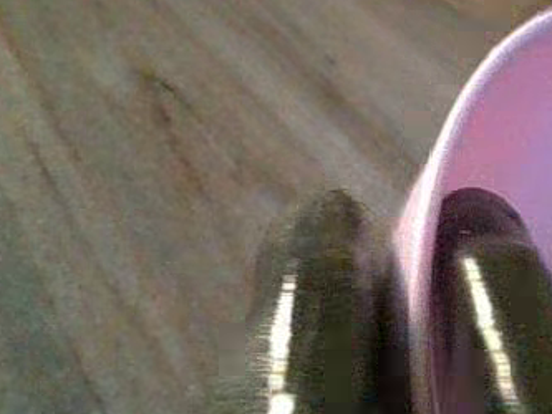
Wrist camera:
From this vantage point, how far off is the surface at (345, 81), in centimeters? 24.7 centimeters
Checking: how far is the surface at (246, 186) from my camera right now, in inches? 7.3 inches
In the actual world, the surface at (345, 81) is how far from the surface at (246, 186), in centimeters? 8.2 centimeters
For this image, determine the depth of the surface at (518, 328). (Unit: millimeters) 62 millimeters
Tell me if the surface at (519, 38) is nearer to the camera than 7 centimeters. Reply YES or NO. NO
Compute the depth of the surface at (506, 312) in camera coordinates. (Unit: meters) 0.064 meters
